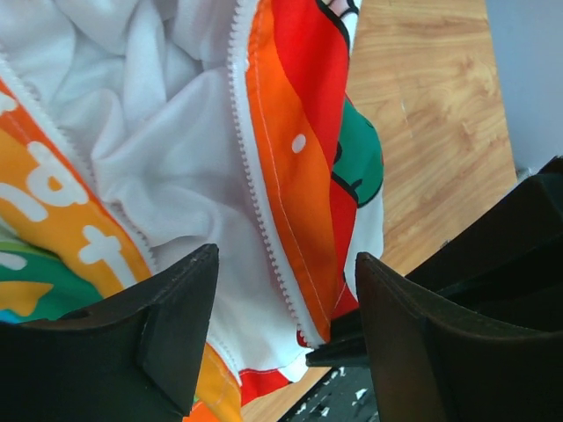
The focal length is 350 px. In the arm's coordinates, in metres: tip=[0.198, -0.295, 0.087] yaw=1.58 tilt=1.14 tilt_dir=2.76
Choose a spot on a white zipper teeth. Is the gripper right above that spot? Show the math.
White zipper teeth: at (26, 94)
Spot straight below the gripper: (280, 256)
Error right in the image ~ -0.094 m
Error up in the image ~ 0.066 m
Image right, in the arm's axes = (cos(yaw), sin(yaw)) = (cos(1.58), sin(1.58)) = (-0.009, 1.000)
Image up, in the arm's axes = (-sin(yaw), cos(yaw)) = (-1.000, -0.009)
Move = error right * image right + error up * image up = -0.094 * (-0.009, 1.000) + 0.066 * (-1.000, -0.009) = (-0.065, -0.095) m
Target = tip + move = (0.198, -0.295) + (-0.065, -0.095) = (0.133, -0.390) m
Distance to move = sqrt((-0.065)**2 + (-0.095)**2) = 0.115 m
Lined up (within 0.02 m)? 0.115 >= 0.02, so no
